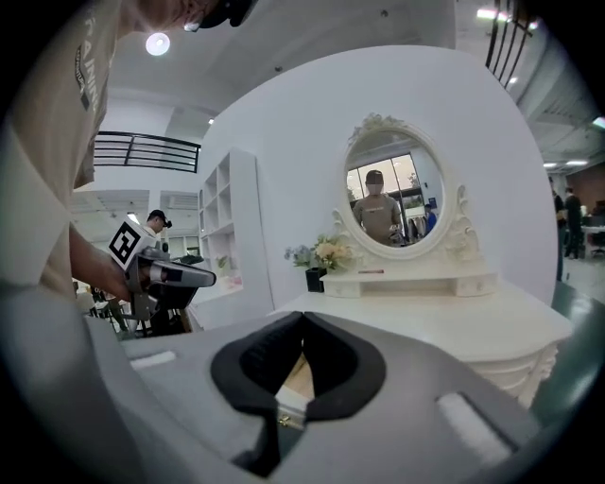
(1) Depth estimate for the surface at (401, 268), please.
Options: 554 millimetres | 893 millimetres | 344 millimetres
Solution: 554 millimetres
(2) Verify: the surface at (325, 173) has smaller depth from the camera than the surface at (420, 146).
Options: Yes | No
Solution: No
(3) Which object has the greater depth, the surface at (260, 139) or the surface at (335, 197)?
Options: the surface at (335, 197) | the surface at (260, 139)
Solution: the surface at (260, 139)
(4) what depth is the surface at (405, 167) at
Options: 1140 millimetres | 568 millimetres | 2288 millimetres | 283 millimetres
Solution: 568 millimetres
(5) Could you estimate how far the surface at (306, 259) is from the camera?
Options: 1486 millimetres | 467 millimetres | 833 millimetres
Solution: 833 millimetres
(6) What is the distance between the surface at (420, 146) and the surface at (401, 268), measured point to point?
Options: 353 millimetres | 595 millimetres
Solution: 595 millimetres
